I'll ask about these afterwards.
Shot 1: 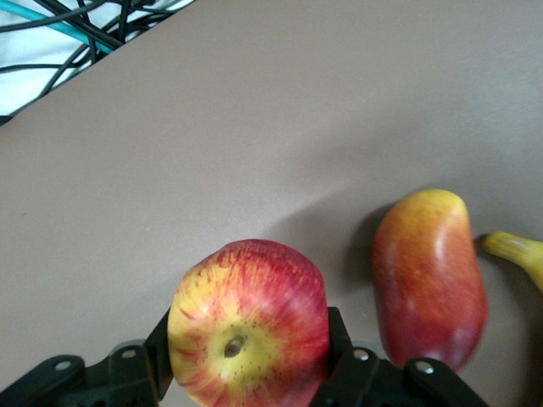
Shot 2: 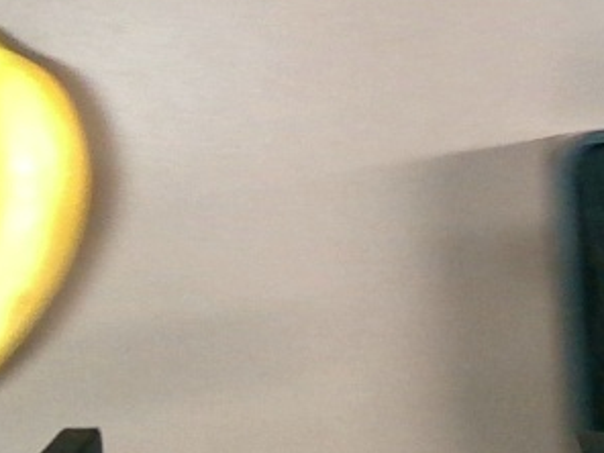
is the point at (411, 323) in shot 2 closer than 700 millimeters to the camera yep
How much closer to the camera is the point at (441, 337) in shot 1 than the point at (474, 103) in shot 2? 160 millimeters
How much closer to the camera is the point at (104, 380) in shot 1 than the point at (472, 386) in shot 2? 268 millimeters
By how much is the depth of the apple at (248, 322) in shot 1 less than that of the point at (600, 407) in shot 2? 243 millimeters
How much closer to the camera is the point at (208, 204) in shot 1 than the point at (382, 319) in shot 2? 109 millimeters
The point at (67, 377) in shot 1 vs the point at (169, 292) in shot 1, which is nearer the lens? the point at (67, 377) in shot 1
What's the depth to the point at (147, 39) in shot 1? around 271 millimeters
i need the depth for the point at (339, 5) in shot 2 around 350 millimeters
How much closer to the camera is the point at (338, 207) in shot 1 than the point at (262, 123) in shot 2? 118 millimeters
